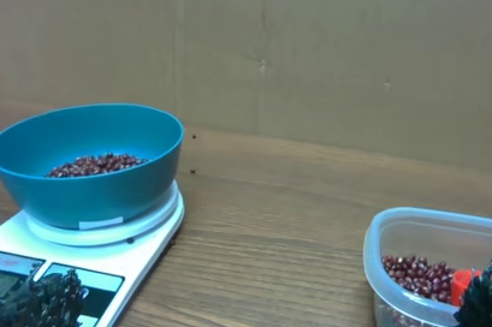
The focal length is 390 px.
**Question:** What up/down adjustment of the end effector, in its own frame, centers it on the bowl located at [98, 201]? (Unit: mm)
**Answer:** down: 94

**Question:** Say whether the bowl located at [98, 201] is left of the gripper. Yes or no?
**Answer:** yes

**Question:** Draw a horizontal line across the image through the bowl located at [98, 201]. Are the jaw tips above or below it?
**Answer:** below

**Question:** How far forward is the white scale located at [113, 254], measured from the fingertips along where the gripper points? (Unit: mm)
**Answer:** 196

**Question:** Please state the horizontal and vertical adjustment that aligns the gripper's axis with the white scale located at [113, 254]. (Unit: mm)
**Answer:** left: 140 / down: 148

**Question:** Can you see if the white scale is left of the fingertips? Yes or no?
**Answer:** yes

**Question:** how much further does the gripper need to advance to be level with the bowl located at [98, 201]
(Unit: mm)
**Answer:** 194

